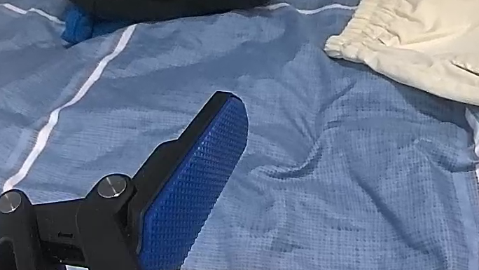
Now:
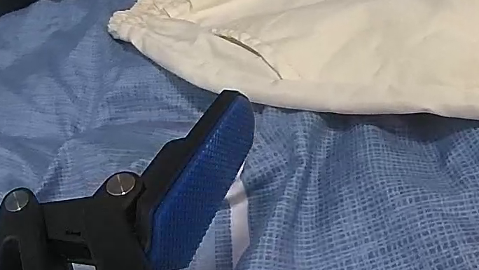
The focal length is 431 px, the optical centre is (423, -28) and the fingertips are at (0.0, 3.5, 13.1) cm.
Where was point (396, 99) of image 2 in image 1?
out of view
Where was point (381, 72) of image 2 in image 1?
out of view
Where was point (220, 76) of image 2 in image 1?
[458, 90]
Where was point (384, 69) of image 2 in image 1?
out of view
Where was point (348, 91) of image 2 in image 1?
out of view
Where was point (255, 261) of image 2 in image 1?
out of view
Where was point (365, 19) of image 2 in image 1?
out of view
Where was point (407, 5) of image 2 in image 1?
out of view
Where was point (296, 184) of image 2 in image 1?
out of view
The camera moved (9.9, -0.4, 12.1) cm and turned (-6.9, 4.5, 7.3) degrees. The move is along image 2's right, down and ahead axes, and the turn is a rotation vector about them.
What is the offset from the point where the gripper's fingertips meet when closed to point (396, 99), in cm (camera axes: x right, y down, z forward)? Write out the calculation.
Same point in image 1: out of view, so can't triangulate
Depth ≈ 15.6 cm
Right of the camera = (x - centre x) · depth / focal length = (396 - 423) · 15.6 / 431 = -1.0 cm
Down from the camera = (y - centre y) · depth / focal length = (99 - (-28)) · 15.6 / 431 = 4.6 cm
Offset = (right, down, depth) - fingertips = (-1.0, 4.6, 15.6) - (0.0, 3.5, 13.1) = (-1.0, 1.1, 2.5) cm
Is that point where the fingertips would close? no
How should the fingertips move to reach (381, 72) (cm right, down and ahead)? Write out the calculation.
Same point in image 1: out of view, so can't triangulate
Depth ≈ 16.5 cm
Right of the camera = (x - centre x) · depth / focal length = (381 - 423) · 16.5 / 431 = -1.6 cm
Down from the camera = (y - centre y) · depth / focal length = (72 - (-28)) · 16.5 / 431 = 3.8 cm
Offset = (right, down, depth) - fingertips = (-1.6, 3.8, 16.5) - (0.0, 3.5, 13.1) = (-1.6, 0.3, 3.4) cm
Is that point where the fingertips would close? no
